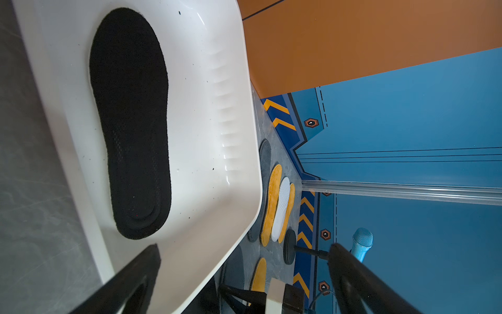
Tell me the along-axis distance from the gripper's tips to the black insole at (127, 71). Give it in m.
Something like 0.146 m.
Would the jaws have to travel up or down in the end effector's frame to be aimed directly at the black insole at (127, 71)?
It's up.
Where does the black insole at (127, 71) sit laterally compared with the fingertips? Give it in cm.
About 12.8 cm left.
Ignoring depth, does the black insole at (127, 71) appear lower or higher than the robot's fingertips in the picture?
In the picture, the black insole at (127, 71) appears higher than the robot's fingertips.
